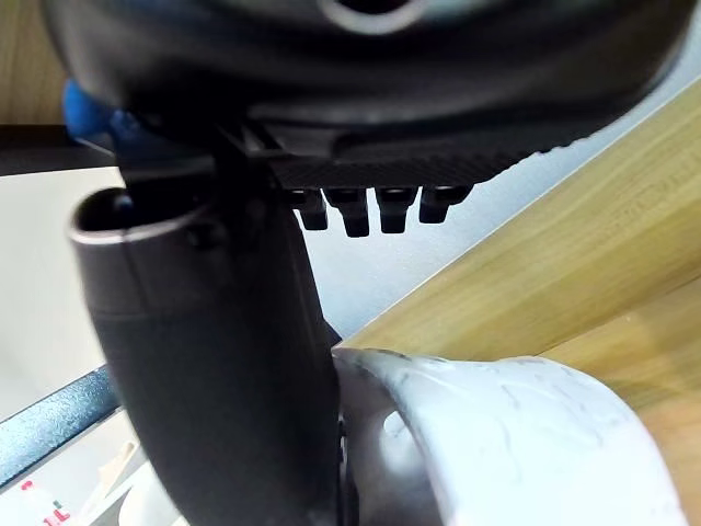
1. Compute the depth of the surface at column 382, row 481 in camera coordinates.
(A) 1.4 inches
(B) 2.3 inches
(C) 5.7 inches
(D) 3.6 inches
D
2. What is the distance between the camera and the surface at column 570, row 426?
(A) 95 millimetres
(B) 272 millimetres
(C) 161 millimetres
A
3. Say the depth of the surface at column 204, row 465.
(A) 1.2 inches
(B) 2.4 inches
B
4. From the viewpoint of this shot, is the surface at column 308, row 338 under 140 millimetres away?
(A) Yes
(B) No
A
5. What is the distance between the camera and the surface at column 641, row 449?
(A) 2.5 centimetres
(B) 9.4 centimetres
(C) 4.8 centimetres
B
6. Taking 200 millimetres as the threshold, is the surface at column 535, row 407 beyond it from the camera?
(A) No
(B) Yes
A
